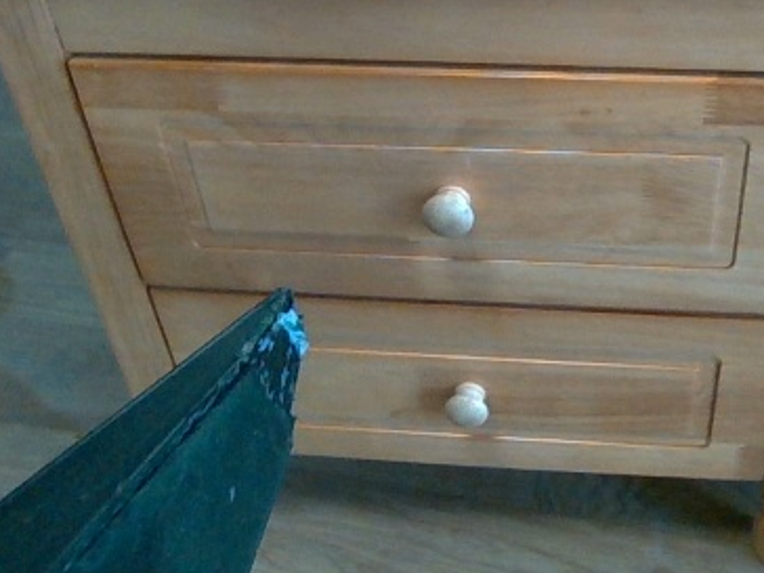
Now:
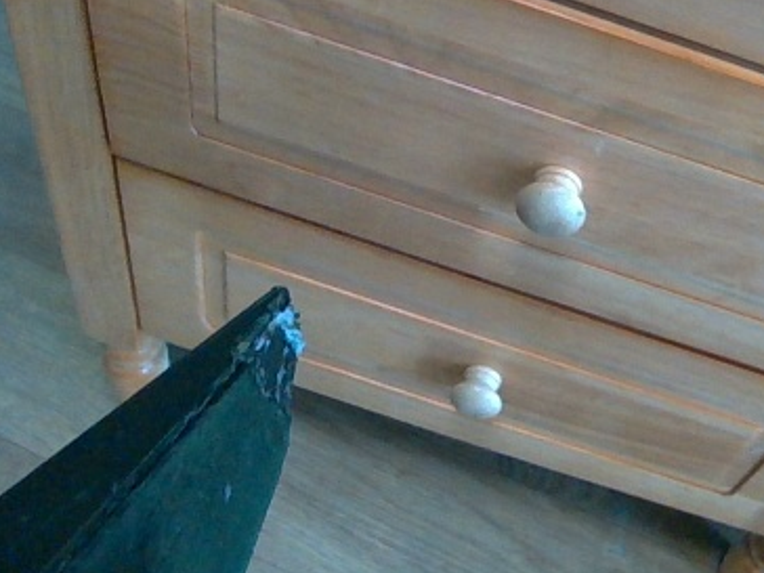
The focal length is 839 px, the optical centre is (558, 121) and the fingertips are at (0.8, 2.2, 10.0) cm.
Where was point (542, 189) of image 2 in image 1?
[434, 201]
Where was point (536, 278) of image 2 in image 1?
[470, 285]
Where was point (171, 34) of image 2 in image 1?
[163, 173]
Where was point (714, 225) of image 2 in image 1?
[570, 196]
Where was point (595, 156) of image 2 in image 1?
[467, 169]
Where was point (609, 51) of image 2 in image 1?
[442, 88]
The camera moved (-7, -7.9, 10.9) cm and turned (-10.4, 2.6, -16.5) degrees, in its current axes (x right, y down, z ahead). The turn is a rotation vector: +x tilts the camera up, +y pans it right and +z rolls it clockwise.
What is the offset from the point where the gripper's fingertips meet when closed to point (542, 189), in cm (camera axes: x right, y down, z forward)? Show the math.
In image 1: (434, 201)
Lens distortion: small
Without the rotation = (434, 201) rotated by (10.4, -2.6, 16.5) degrees = (399, 6)
Parallax in y = 6 − 189 = -183 px
Pixels from centre = 6 − 121 = -115 px
Depth = (focal length × move down − pixels from centre × move ahead) / parallax = (839 × (-7.9) − (-115) × 10.9) / (-183) = (-6628.1 − (-1253.5)) / (-183) = -5374.6 / (-183) = 29.4 cm
Right of the camera = (x − centre x) × depth / focal length = (542 − 558) × 29.4 / 839 = -0.6 cm
Down from the camera = (y − centre y) × depth / focal length = (189 − 121) × 29.4 / 839 = 2.4 cm
Offset = (right, down, depth) − fingertips = (-0.6, 2.4, 29.4) − (0.8, 2.2, 10.0) = (-1.4, 0.2, 19.4) cm
If I closed now, would that point be between the fingertips? no
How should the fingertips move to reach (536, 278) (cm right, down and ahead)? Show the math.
In image 1: (470, 285)
Lens distortion: small
Without the rotation = (470, 285) rotated by (10.4, -2.6, 16.5) degrees = (412, 97)
Parallax in y = 97 − 278 = -181 px
Pixels from centre = 97 − 121 = -24 px
Depth = (focal length × move down − pixels from centre × move ahead) / parallax = (839 × (-7.9) − (-24) × 10.9) / (-181) = (-6628.1 − (-261.6)) / (-181) = -6366.5 / (-181) = 35.2 cm
Right of the camera = (x − centre x) × depth / focal length = (536 − 558) × 35.2 / 839 = -0.9 cm
Down from the camera = (y − centre y) × depth / focal length = (278 − 121) × 35.2 / 839 = 6.6 cm
Offset = (right, down, depth) − fingertips = (-0.9, 6.6, 35.2) − (0.8, 2.2, 10.0) = (-1.7, 4.4, 25.2) cm
If I closed now, would that point be between the fingertips? no
